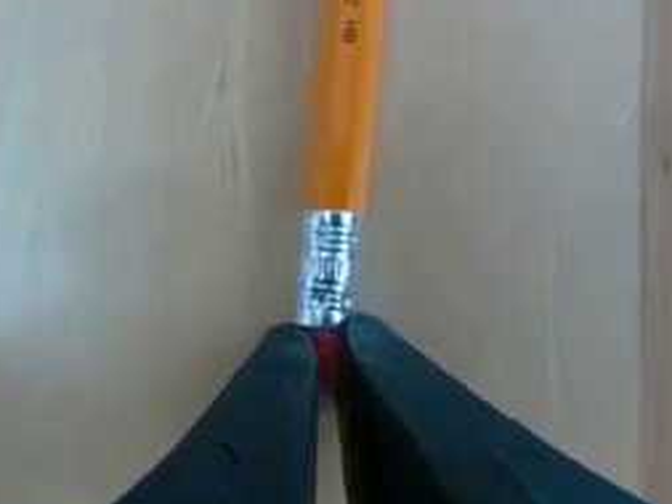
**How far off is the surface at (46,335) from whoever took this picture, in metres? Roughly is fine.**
It's about 0.10 m away.

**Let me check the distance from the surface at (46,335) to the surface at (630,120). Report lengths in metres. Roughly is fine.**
Roughly 0.08 m in a straight line.

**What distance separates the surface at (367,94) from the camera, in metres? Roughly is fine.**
Close to 0.10 m.

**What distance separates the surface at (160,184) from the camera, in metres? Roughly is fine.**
0.10 m.

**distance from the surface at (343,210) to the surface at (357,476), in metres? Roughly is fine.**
That's roughly 0.03 m.

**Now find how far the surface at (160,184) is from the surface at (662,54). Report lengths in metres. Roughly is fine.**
It comes to 0.07 m.

